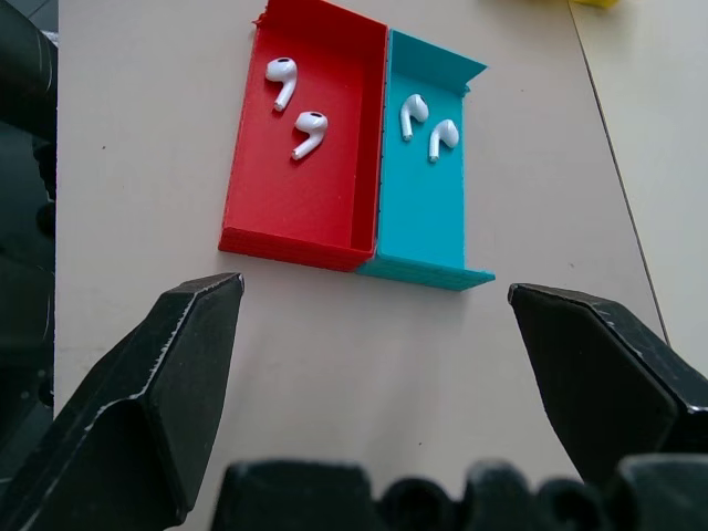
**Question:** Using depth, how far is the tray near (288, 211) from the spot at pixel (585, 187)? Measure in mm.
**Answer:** about 244 mm

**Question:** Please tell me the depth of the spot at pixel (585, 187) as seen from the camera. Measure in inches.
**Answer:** about 13.5 in

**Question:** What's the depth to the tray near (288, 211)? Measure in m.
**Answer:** about 0.239 m

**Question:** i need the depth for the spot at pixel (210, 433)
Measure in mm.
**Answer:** about 80 mm

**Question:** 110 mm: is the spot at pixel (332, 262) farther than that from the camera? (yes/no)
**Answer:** yes

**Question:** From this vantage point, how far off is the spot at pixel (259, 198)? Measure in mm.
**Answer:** about 235 mm

